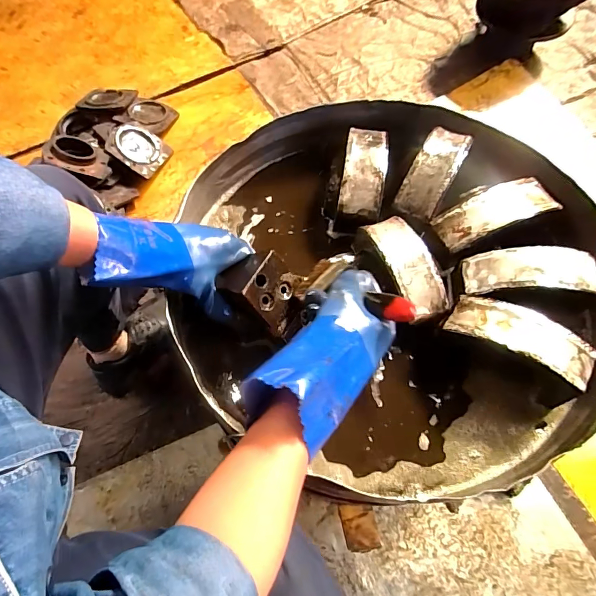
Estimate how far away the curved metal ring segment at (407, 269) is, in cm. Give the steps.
Edges: (361, 227), (445, 312)
Physical size ≈ 15.8 cm
Size in pixels = √((445 - 361)² + (312 - 227)²) = 120 px
Focal length ≈ 400 px
Depth = focal length · physical size / size in pixels = 400 · 15.8 / 120 = 52.7 cm
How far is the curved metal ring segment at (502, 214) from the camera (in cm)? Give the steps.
Edges: (435, 233), (543, 188)
Physical size ≈ 16.2 cm
Size in pixels = √((543 - 435)² + (233 - 188)²) = 117 px
Depth = focal length · physical size / size in pixels = 400 · 16.2 / 117 = 55.4 cm
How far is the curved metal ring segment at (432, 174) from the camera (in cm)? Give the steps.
Edges: (454, 132), (408, 216)
Physical size ≈ 13.8 cm
Size in pixels = √((454 - 408)² + (216 - 132)²) = 96 px
Depth = focal length · physical size / size in pixels = 400 · 13.8 / 96 = 57.5 cm
